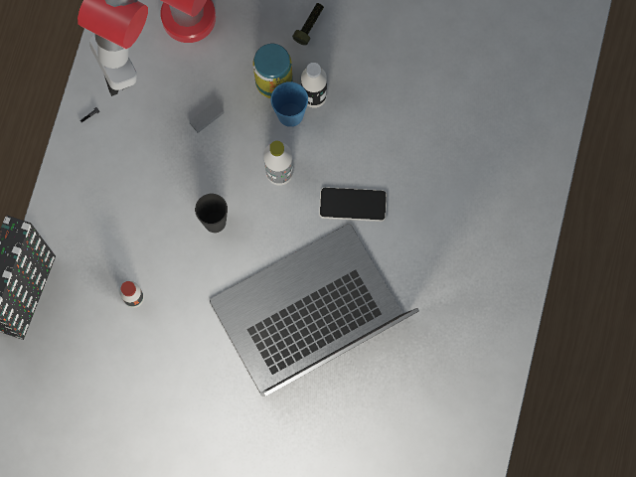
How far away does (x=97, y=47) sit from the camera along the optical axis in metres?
2.929

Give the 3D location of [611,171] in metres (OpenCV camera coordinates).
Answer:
(0.805, -0.184, 4.112)

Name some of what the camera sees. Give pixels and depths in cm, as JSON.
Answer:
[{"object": "bottle", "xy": [131, 294], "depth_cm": 309.2}]

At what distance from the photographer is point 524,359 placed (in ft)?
10.315

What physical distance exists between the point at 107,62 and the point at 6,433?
0.806 meters

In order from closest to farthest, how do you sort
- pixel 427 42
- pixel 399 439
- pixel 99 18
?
1. pixel 99 18
2. pixel 399 439
3. pixel 427 42

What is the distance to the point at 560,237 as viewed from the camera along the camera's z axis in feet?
13.343

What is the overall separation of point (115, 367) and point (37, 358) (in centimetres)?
16.7

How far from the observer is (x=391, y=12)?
10.967ft

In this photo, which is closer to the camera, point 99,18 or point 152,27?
point 99,18

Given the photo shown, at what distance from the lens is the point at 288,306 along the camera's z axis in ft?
10.380

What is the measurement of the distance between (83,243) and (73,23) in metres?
1.209

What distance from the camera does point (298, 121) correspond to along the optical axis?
10.665ft

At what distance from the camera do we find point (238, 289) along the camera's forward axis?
10.416 feet

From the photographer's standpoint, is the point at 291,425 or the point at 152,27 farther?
the point at 152,27

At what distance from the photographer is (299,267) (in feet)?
10.451

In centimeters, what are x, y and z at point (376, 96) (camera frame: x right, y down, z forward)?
(12.8, -31.1, 329.3)

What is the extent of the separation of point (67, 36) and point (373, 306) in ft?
4.997
